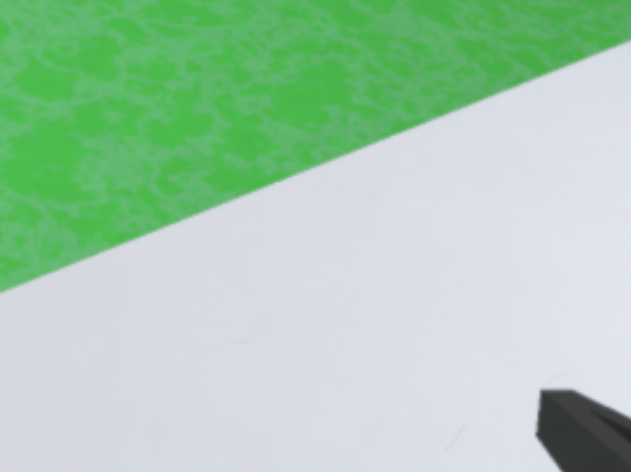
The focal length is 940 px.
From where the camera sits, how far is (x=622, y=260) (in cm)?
47.4

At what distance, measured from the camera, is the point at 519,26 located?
6.930 ft

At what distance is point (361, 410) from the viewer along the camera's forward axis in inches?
14.43

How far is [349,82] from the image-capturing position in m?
1.793

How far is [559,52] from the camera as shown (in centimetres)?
205.6

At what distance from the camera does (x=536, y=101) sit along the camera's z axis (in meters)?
0.573

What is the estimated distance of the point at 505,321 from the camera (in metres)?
0.423
